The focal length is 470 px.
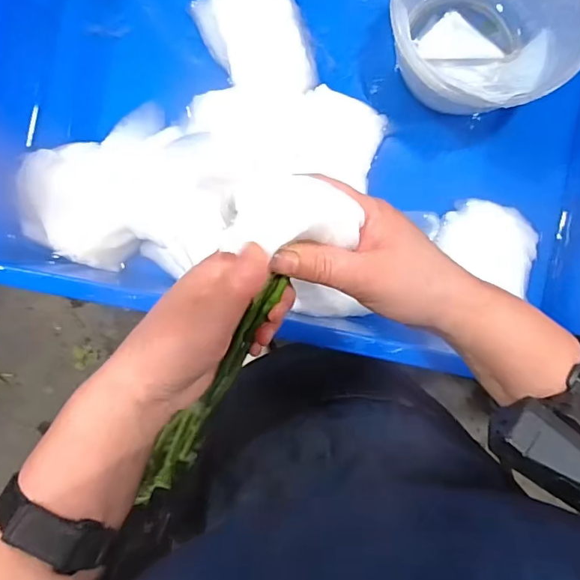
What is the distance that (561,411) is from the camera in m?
0.261

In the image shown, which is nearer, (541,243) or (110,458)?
(110,458)

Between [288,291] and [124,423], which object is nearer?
[124,423]

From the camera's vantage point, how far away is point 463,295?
10.91 inches

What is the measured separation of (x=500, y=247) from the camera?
1.526 feet

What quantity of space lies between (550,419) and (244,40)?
419mm

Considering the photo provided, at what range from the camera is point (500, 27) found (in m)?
0.457

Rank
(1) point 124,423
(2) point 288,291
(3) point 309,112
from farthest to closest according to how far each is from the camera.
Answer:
1. (3) point 309,112
2. (2) point 288,291
3. (1) point 124,423

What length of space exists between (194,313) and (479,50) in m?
0.422

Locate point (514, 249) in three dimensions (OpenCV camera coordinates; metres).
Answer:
(0.222, -0.042, 0.467)

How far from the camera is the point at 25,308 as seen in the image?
135.4cm

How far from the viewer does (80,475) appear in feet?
0.851

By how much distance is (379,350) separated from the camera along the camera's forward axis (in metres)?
0.393

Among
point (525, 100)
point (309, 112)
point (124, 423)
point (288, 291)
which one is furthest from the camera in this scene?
point (309, 112)

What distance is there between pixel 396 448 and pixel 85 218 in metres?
0.345

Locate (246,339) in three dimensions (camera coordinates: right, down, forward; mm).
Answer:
(-29, 32, 326)

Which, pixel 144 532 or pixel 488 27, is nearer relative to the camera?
pixel 144 532

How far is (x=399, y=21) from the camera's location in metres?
0.373

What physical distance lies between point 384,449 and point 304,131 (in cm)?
30.3

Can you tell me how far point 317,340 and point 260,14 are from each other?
32.6 cm

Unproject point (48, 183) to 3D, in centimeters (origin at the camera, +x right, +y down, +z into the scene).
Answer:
(-23.4, -10.5, 45.1)

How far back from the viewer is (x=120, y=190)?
1.492 ft

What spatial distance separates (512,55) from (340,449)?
1.360 feet
